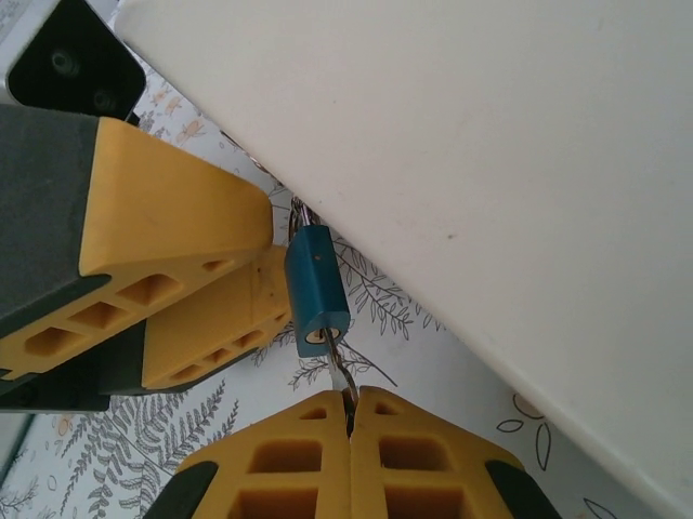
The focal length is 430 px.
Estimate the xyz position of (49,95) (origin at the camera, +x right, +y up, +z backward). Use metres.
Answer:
(-0.098, 0.054, -0.139)

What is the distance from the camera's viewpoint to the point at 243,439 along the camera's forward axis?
0.071 metres

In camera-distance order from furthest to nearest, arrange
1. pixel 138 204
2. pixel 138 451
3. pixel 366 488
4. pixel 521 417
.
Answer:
pixel 138 451 > pixel 521 417 > pixel 138 204 > pixel 366 488

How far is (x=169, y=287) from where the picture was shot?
95 mm

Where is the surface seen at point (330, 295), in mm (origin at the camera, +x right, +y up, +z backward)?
(-4, -8, -94)

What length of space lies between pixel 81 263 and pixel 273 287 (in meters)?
0.064

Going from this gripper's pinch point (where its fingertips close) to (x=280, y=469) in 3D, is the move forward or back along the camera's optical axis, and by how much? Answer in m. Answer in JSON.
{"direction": "back", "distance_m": 0.019}

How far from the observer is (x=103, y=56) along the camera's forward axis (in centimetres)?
15.4

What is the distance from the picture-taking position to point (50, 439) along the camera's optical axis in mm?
232

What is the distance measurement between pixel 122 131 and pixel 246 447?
66 millimetres

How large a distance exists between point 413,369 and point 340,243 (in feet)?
0.195

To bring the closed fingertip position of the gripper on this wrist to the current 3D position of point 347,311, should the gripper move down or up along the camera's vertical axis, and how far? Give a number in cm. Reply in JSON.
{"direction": "up", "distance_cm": 2.2}

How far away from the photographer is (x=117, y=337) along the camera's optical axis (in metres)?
0.140

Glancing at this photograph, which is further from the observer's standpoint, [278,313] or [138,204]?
[278,313]

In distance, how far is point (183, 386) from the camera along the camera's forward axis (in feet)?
0.483

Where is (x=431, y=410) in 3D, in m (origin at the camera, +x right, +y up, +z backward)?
(0.025, -0.046, -0.127)

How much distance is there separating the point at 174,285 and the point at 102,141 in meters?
0.033

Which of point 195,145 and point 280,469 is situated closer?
point 280,469

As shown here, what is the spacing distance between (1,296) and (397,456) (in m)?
0.075

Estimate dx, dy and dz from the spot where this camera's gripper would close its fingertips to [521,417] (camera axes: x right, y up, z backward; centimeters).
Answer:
(4.6, -0.9, -2.0)

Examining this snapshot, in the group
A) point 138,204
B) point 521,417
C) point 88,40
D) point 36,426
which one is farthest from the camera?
point 36,426

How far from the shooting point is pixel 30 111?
89mm

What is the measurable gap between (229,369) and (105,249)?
0.114m

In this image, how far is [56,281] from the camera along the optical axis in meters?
0.075

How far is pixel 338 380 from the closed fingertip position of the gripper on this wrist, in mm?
8

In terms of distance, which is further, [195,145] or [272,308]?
[195,145]

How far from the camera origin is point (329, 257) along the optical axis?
10.0 cm
